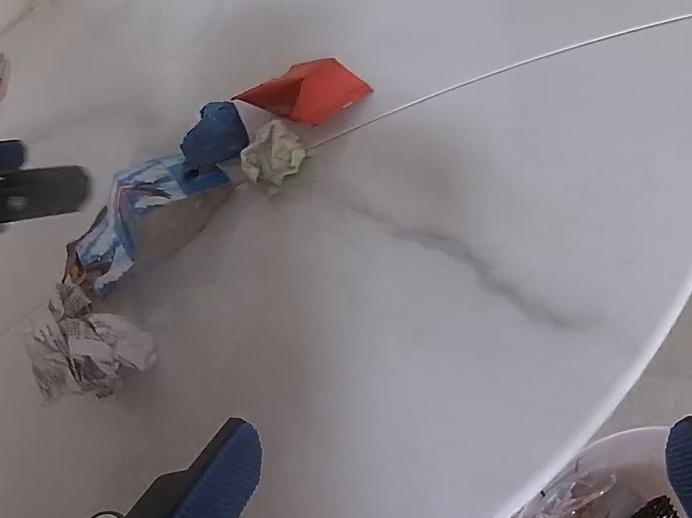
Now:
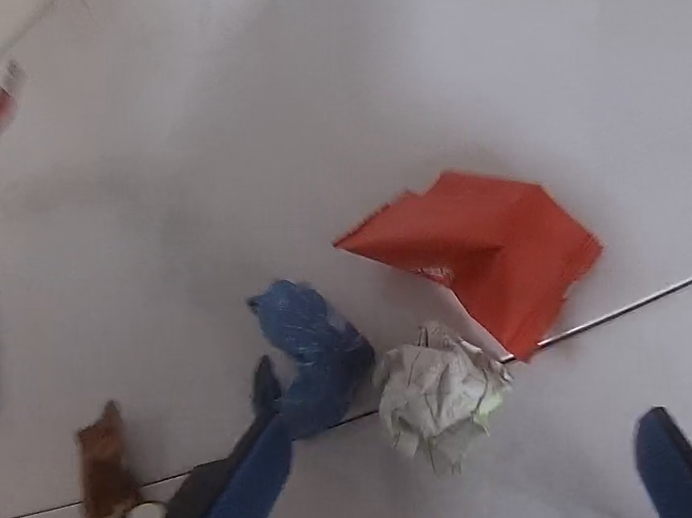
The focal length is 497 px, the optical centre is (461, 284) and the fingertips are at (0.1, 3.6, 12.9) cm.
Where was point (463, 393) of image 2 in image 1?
[282, 144]
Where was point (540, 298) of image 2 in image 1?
[324, 103]
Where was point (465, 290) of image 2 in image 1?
[293, 114]
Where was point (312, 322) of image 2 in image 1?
[217, 124]
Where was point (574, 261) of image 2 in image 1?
[351, 93]
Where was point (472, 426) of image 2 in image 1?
[288, 166]
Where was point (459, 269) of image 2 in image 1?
[288, 98]
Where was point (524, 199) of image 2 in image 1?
[323, 63]
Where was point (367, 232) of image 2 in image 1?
[243, 88]
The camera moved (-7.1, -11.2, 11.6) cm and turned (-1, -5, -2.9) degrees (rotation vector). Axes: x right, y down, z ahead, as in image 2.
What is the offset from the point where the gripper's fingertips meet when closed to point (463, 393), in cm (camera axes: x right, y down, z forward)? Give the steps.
Match in image 1: (282, 144)
Lens distortion: too large to triangulate
Estimated depth ≈ 13.8 cm
Right of the camera = (x - centre x) · depth / focal length = (463 - 461) · 13.8 / 497 = 0.1 cm
Down from the camera = (y - centre y) · depth / focal length = (393 - 284) · 13.8 / 497 = 3.0 cm
From the fingertips = (right, down, depth) - fingertips = (0.1, 3.0, 13.8) - (0.1, 3.6, 12.9) = (0.0, -0.6, 0.9) cm
Between the fingers? maybe
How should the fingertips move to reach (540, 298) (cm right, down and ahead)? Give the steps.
Match in image 1: (324, 103)
Lens distortion: too large to triangulate
Estimated depth ≈ 14.1 cm
Right of the camera = (x - centre x) · depth / focal length = (540 - 461) · 14.1 / 497 = 2.2 cm
Down from the camera = (y - centre y) · depth / focal length = (298 - 284) · 14.1 / 497 = 0.4 cm
From the fingertips = (right, down, depth) - fingertips = (2.2, 0.4, 14.1) - (0.1, 3.6, 12.9) = (2.1, -3.2, 1.2) cm
Between the fingers? no
